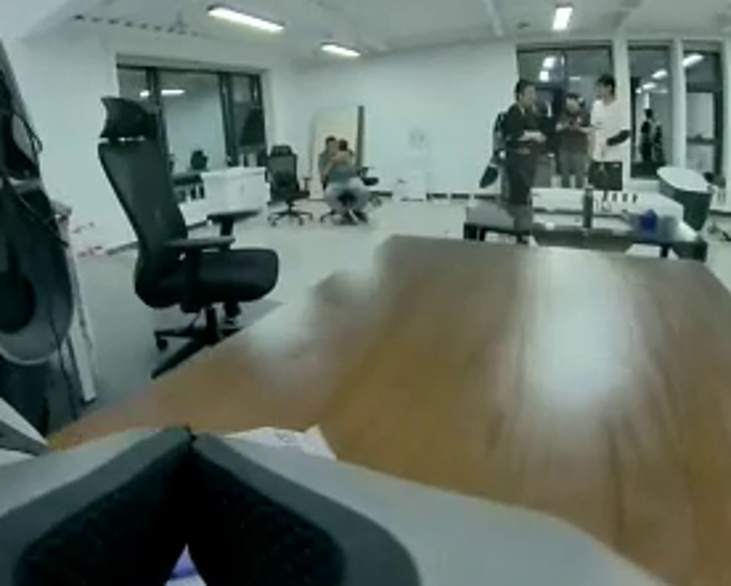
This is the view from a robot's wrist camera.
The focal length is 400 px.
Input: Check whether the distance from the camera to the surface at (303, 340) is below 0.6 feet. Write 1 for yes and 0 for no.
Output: 0
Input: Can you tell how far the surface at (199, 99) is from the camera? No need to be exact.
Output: 17 feet
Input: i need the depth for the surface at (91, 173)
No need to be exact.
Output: 12 feet
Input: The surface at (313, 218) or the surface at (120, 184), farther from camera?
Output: the surface at (313, 218)
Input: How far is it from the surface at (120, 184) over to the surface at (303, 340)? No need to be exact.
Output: 4 feet
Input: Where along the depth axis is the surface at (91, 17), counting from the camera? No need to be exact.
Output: 10 feet
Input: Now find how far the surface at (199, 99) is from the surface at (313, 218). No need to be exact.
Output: 8 feet
